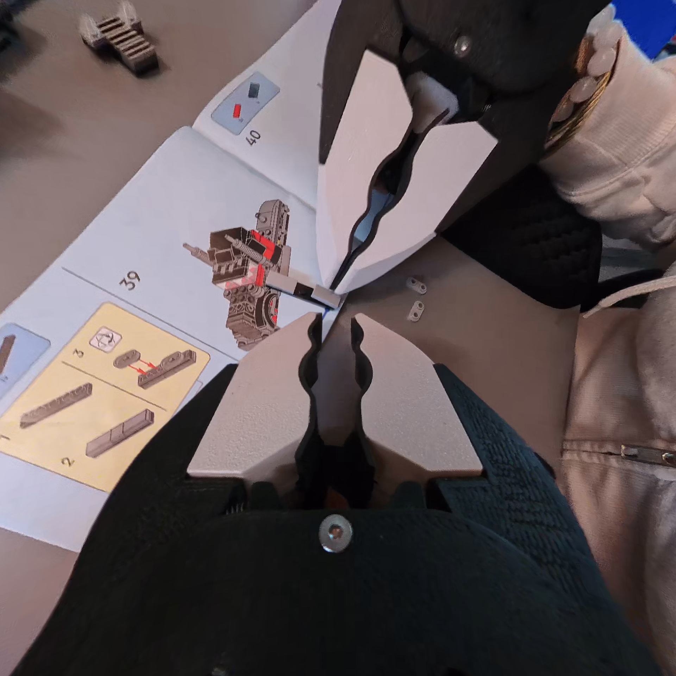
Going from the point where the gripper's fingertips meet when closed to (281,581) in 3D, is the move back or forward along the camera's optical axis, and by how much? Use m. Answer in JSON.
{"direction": "back", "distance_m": 0.100}

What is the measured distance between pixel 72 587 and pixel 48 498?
0.10m

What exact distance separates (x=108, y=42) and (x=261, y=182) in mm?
103

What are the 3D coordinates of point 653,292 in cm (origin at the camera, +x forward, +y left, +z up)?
(17.7, -19.7, 2.9)

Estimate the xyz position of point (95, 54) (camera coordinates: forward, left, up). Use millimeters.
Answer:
(155, 133, 155)

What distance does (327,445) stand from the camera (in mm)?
151

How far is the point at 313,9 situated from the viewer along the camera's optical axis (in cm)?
21.8

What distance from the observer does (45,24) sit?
0.492ft

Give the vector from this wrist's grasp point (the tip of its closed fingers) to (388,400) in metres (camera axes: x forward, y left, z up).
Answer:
(-0.063, -0.015, -0.027)

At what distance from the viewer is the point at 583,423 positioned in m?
0.20

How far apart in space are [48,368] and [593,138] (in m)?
0.33

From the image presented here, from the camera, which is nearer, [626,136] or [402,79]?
[402,79]

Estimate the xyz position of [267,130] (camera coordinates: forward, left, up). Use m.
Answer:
(0.181, 0.045, 0.132)

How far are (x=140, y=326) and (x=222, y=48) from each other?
0.19 m

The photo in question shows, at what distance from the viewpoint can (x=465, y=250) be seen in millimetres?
215

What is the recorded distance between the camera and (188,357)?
0.14 meters

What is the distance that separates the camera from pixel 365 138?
0.12m

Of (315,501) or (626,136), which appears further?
(626,136)

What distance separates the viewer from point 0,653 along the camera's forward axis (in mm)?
99

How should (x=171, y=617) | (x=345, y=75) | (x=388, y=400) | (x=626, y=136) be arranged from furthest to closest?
(x=626, y=136) → (x=345, y=75) → (x=388, y=400) → (x=171, y=617)

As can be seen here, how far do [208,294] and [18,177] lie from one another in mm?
97

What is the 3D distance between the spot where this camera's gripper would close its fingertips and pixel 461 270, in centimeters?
12.2

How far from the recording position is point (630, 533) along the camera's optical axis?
158 millimetres

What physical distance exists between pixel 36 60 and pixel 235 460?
229 mm

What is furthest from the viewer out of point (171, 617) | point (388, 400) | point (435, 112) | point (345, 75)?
point (435, 112)

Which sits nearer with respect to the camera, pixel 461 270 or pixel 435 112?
pixel 435 112

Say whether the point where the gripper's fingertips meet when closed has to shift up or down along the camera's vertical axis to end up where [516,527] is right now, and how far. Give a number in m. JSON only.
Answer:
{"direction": "down", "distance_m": 0.045}
